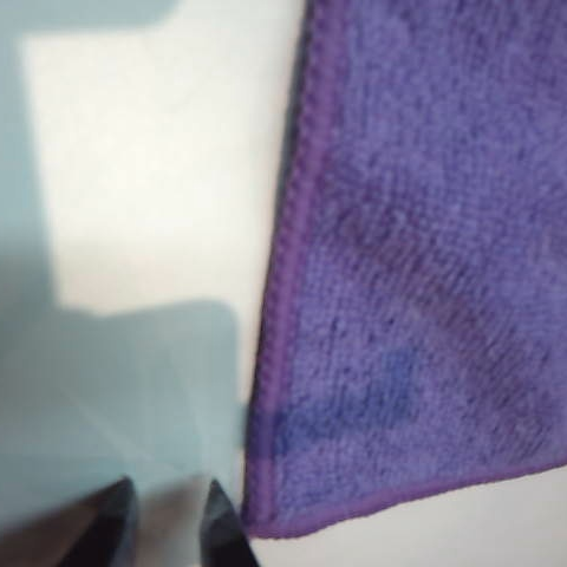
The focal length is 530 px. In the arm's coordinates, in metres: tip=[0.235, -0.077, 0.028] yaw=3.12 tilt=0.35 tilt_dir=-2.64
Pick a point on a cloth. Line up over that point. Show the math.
Cloth: at (422, 369)
Going straight down, the gripper lands at: (162, 478)
Gap right in the picture ≈ 0.053 m
Gap up in the picture ≈ 0.017 m
Picture right, in the arm's axes = (cos(yaw), sin(yaw)) = (cos(3.12), sin(3.12)) = (-1.000, 0.022)
Picture up, in the arm's axes = (-sin(yaw), cos(yaw)) = (-0.022, -1.000)
Move = gap right × picture right + gap up × picture up = 0.053 × (-1.000, 0.022) + 0.017 × (-0.022, -1.000) = (-0.053, -0.016) m
Target = tip + move = (0.235, -0.077) + (-0.053, -0.016) = (0.182, -0.093) m
Distance to move = √((-0.053)² + (-0.016)²) = 0.055 m
Lined up already (within 0.02 m)? 0.055 ≥ 0.02, so no
